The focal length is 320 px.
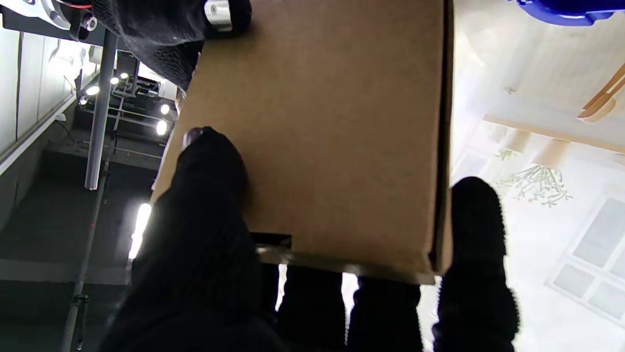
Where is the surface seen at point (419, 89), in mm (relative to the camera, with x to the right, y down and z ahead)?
(31, -25, 94)

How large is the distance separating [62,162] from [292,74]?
510.4 cm

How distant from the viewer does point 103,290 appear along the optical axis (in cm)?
307.6

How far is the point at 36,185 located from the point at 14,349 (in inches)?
76.85

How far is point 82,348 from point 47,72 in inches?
127.10

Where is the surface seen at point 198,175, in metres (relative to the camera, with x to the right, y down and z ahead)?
(-0.028, 0.000, 0.077)

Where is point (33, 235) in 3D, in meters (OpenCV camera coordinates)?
(-3.008, 0.639, 3.288)

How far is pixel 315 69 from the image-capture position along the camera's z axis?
11.1 centimetres

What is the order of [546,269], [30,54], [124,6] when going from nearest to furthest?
[124,6]
[546,269]
[30,54]

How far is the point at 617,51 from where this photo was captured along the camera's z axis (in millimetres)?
500

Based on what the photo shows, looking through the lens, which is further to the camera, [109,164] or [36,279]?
[109,164]

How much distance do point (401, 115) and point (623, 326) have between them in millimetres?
522

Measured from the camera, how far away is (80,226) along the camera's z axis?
3.556 meters

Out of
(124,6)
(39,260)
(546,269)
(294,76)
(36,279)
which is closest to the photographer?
(294,76)

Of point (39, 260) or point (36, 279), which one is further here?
point (39, 260)

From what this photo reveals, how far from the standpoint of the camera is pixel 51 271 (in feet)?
9.845

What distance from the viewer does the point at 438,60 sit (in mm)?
97

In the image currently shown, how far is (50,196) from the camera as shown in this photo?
367.4 centimetres

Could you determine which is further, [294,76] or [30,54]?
[30,54]

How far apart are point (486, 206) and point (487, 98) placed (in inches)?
23.59

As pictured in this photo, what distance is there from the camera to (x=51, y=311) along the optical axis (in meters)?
2.807

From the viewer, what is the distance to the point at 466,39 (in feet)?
2.039

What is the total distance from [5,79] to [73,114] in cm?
140.1
